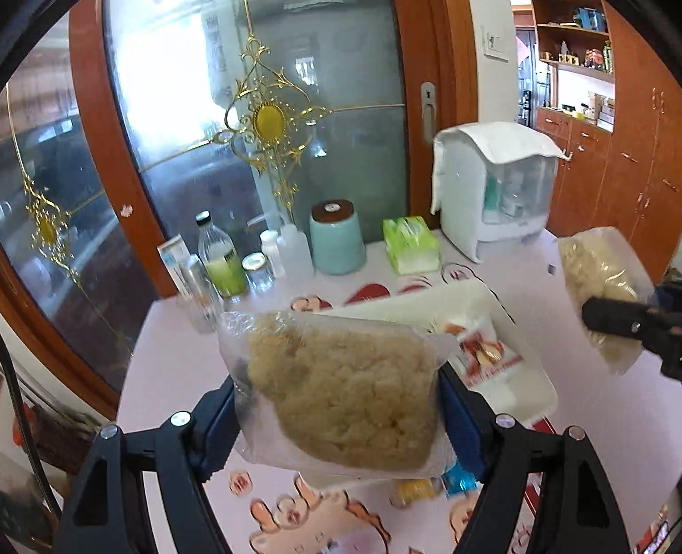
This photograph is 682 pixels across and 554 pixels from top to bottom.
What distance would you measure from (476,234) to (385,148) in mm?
280

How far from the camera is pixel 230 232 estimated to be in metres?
0.587

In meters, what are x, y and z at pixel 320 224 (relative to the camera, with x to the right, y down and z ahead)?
(-0.039, -0.103, 0.525)

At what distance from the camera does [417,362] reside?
0.091 m

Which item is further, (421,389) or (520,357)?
(520,357)

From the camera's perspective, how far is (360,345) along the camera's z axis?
0.095 m

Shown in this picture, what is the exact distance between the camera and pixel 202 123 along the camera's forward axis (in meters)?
0.431

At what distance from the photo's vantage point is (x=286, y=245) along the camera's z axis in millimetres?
526

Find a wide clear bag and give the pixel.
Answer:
(341, 388)

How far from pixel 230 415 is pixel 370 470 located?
0.174 feet

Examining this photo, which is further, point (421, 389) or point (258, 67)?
point (258, 67)

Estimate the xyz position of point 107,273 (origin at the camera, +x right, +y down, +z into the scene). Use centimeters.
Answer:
(-140.7, -4.8, 120.5)

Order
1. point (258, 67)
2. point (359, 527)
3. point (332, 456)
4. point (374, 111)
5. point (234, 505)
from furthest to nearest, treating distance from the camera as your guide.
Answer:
point (374, 111)
point (258, 67)
point (234, 505)
point (359, 527)
point (332, 456)

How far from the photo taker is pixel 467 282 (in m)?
0.404

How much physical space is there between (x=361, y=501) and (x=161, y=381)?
415 millimetres

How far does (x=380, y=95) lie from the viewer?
493 millimetres

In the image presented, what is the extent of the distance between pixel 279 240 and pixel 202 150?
254 millimetres

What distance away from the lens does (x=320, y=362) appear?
9.3 cm
